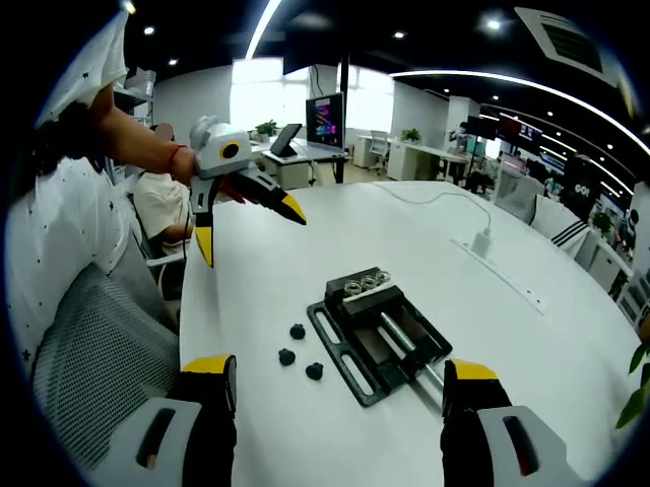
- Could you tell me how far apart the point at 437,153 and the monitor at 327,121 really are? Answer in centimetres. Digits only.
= 291.6
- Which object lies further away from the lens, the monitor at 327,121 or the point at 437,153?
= point at 437,153
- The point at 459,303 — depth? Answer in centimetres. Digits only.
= 30.3
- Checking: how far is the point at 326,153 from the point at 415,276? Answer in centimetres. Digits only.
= 61.8
